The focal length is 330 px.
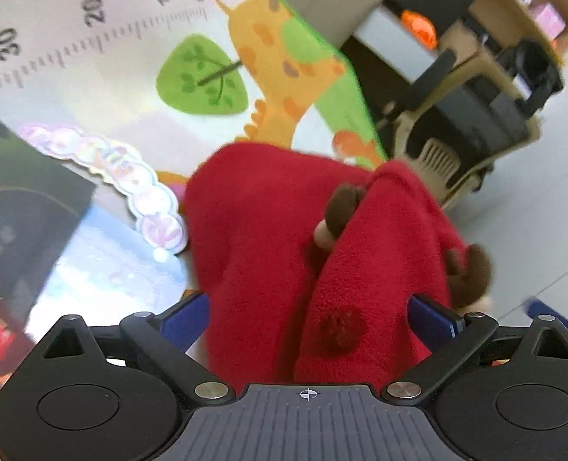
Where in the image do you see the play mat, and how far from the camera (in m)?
(88,73), 0.249 m

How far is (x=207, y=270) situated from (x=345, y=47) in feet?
4.226

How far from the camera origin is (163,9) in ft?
0.993

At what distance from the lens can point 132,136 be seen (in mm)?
268

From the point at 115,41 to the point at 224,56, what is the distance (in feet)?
0.624

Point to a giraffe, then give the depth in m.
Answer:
(272, 55), 0.504 m

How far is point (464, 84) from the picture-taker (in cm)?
82.1

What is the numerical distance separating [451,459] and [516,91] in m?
1.063

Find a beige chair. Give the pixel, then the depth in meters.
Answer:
[437, 159], 1.041 meters

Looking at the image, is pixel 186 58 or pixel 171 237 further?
pixel 186 58

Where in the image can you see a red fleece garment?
(263,243)

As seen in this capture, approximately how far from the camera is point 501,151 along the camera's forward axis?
1.011 meters

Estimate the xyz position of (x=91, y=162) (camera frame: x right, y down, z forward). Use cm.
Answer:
(-15.2, -5.2, 22.1)

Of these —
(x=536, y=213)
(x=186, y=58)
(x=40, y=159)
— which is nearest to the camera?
(x=40, y=159)

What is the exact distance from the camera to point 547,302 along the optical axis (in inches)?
30.14

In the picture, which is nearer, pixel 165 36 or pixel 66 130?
pixel 66 130

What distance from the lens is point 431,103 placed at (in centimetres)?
88.1

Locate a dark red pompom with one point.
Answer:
[342,330]

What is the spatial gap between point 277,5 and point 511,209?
1179mm

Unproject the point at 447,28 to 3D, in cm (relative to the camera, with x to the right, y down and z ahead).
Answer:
(79.4, -100.5, 124.7)

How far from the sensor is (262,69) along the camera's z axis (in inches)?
18.98

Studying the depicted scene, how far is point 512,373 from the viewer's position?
5.8 cm
